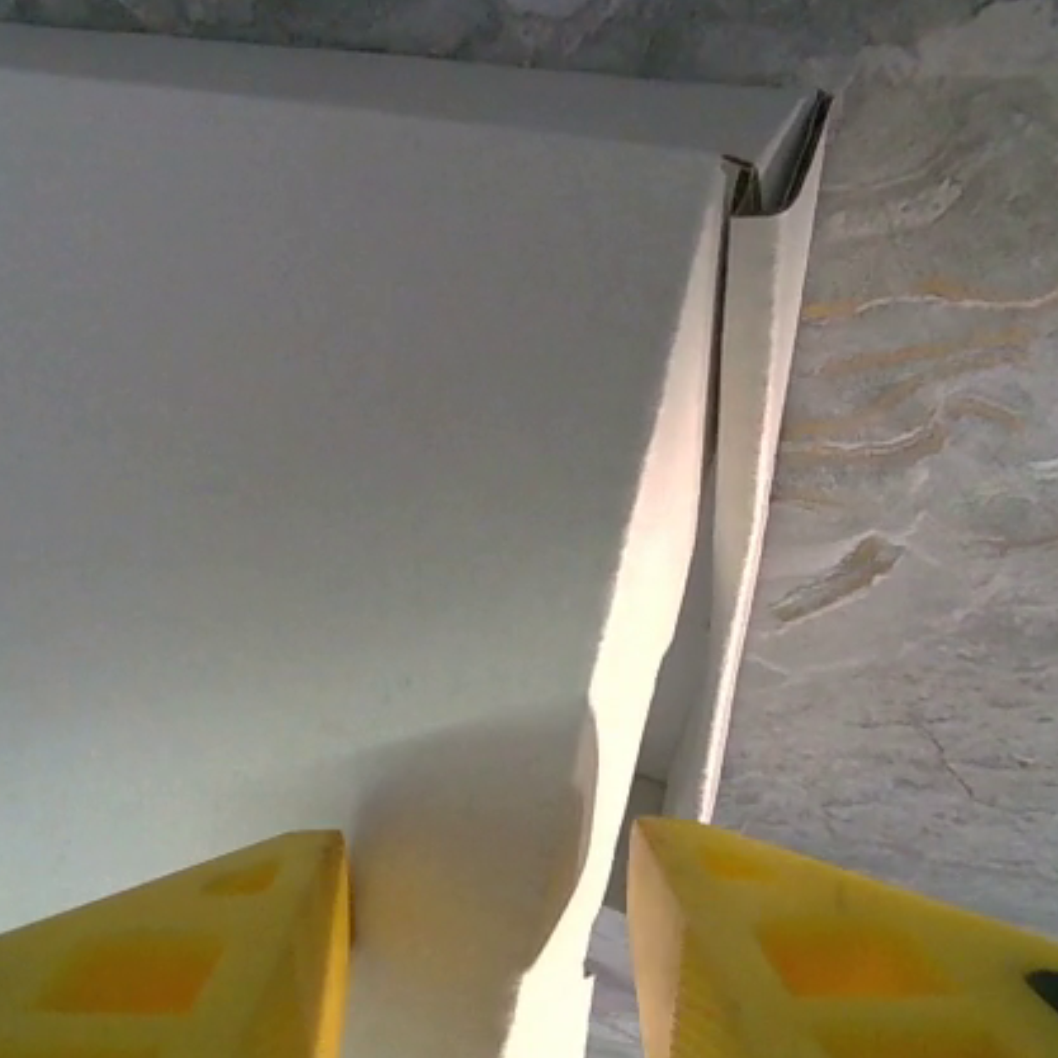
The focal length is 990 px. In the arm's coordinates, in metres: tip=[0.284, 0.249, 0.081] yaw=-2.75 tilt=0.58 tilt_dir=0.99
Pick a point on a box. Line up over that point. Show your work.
Box: pixel (204, 450)
Spot straight below the gripper: (491, 871)
Offset right in the picture ≈ -0.039 m
Offset up in the picture ≈ 0.026 m
Picture right, in the arm's axes = (cos(yaw), sin(yaw)) = (cos(-2.75), sin(-2.75)) = (-0.924, -0.382)
Picture up, in the arm's axes = (-sin(yaw), cos(yaw)) = (0.382, -0.924)
Move = offset right * picture right + offset up * picture up = -0.039 * (-0.924, -0.382) + 0.026 * (0.382, -0.924) = (0.046, -0.009) m
Goal = tip + move = (0.284, 0.249) + (0.046, -0.009) = (0.330, 0.240) m
Length of the move = sqrt(0.046^2 + (-0.009)^2) = 0.047 m
Lined up to begin with (within 0.02 m)? 0.047 >= 0.02, so no
